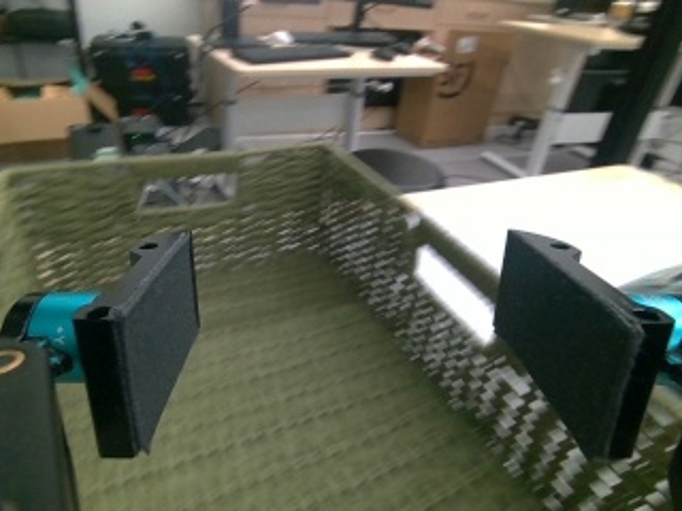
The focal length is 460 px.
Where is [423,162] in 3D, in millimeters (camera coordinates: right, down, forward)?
(235, -270, 1363)

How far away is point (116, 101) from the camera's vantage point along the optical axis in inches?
95.62

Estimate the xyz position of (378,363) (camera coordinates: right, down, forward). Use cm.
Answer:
(2.7, 8.2, 35.4)

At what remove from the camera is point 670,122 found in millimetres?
3214

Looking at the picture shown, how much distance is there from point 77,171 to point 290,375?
21.6 centimetres

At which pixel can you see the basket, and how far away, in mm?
[282, 320], 380 mm

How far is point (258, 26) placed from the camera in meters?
2.241

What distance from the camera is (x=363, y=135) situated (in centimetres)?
290.0

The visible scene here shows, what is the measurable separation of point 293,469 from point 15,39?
2.815 m

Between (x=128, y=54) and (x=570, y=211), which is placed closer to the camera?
(x=570, y=211)

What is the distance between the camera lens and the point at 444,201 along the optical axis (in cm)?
64.1

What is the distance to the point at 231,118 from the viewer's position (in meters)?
1.736

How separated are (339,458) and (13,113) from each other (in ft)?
7.485

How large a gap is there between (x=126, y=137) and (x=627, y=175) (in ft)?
4.832

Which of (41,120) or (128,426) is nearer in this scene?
(128,426)

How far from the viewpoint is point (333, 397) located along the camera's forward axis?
321 millimetres

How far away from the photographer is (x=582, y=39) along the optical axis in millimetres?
2133

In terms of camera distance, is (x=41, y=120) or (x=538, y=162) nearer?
(x=41, y=120)
